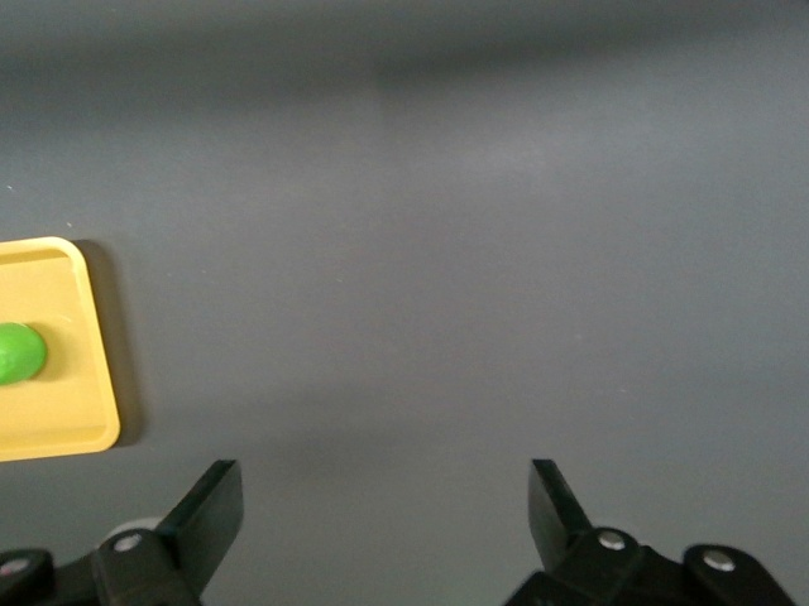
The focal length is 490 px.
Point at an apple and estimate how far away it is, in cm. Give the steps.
Pixel: (19, 352)
Endpoints: (24, 325), (24, 380)
Apparent size = 380 - 325 = 55 px
Actual size ~ 6.7 cm
Distance from the camera = focal length * actual size / apparent size = 490 * 6.7 / 55 = 59.7 cm
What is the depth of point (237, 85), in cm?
55.0
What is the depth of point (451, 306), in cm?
57.7
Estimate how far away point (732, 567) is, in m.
0.092
